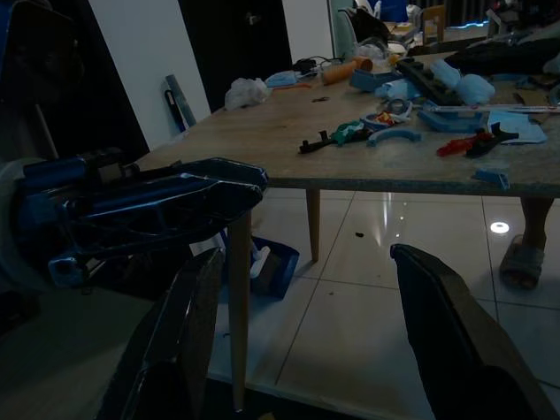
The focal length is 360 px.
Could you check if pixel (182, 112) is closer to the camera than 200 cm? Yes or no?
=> yes
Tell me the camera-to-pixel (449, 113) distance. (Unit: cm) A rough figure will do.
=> 51
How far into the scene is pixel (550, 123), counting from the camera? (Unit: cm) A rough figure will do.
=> 46
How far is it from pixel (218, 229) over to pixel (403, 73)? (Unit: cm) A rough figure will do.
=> 66
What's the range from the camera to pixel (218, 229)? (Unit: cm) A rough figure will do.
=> 14
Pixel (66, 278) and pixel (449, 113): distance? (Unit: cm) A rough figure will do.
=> 52
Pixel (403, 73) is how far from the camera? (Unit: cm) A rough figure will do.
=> 69
